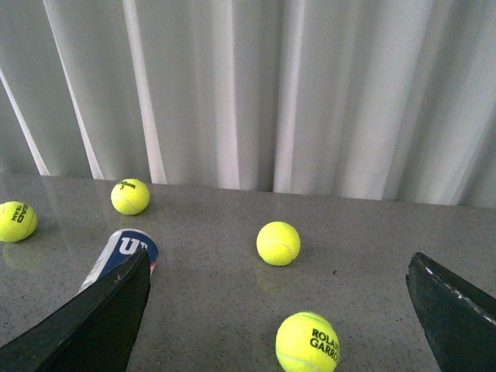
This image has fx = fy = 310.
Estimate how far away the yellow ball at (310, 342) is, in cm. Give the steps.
Physical size ≈ 6.4 cm
Endpoints: (276, 342), (338, 342)
Size in pixels = 338 - 276 = 62 px
Depth = focal length · physical size / size in pixels = 310 · 6.4 / 62 = 32.0 cm
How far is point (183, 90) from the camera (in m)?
0.600
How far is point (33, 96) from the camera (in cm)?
62.7
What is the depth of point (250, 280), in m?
0.457
